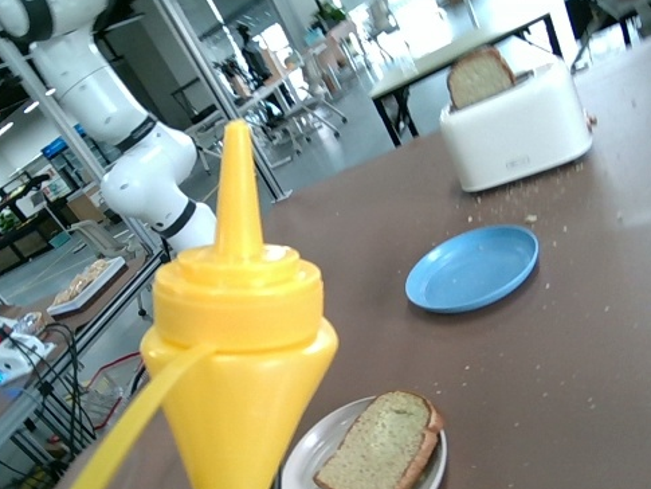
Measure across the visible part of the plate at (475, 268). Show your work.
Actual span ≈ 19.2 cm
Opposite edges: (412, 300), (536, 238)
Apparent span = √((536 − 412)² + (300 − 238)²) = 139 px
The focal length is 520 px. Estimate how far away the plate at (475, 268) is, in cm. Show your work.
Depth = focal length × actual span / apparent span = 520 × 19.2 / 139 = 71.8 cm
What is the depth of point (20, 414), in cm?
147.9
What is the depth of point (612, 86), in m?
1.081
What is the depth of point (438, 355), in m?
0.681
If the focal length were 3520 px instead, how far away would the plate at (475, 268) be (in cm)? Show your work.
Depth = focal length × actual span / apparent span = 3520 × 19.2 / 139 = 486.2 cm
